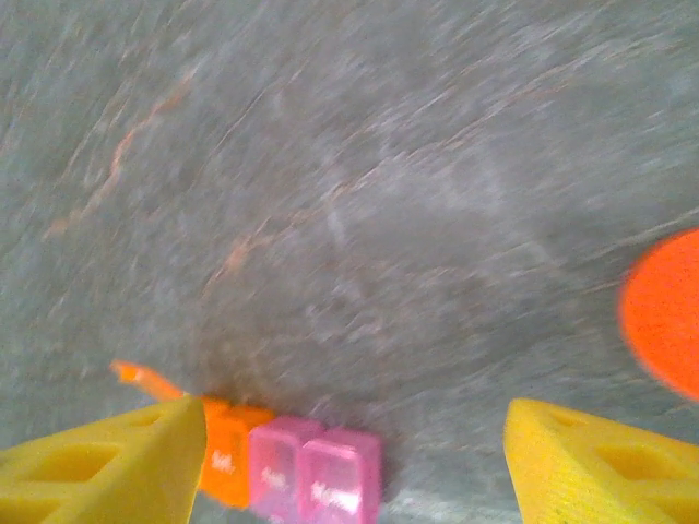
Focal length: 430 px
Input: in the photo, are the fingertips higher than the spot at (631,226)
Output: No.
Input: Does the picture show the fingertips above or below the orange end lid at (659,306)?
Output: The fingertips appear below the orange end lid at (659,306) in the picture.
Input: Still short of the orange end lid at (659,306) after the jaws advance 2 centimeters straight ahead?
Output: yes
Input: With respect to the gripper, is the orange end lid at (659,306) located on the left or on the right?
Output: Going by the photo, right.
